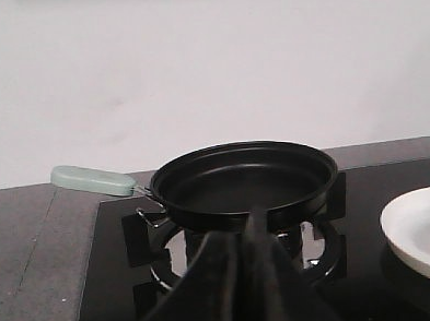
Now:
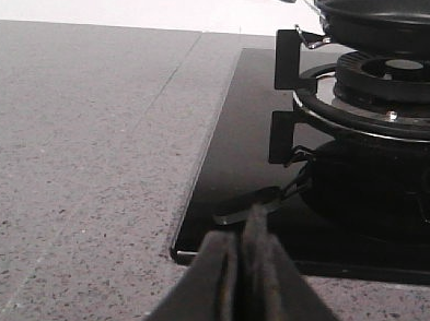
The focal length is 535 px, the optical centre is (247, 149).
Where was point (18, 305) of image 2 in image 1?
out of view
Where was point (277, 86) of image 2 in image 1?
[131, 264]
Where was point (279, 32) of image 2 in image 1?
[123, 219]
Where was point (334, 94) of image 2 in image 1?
[186, 258]
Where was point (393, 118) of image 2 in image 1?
hidden
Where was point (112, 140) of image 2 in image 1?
out of view
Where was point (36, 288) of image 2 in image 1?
out of view
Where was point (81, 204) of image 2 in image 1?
out of view
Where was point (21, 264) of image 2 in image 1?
out of view
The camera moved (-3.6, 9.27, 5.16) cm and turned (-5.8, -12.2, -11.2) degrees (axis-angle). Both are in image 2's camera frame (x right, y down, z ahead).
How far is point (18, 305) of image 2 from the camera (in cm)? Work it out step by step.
In image 1: out of view, so can't triangulate
Estimated depth ≈ 22.3 cm
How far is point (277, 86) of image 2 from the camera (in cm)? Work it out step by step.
In image 1: (131, 264)
Lens distortion: small
Corrected for the turn = (131, 264) rotated by (5.8, 12.2, 11.2) degrees = (233, 194)
Shift in y = 194 - 86 = 108 px
Pixels from centre = 194 - 149 = 45 px
Depth = (focal length × move down - pixels from centre × move ahead) / shift = (535 × 9.27 - 45 × 5.16) / 108 = (4959.45 - 232.2) / 108 = 4727.25 / 108 = 43.8 cm
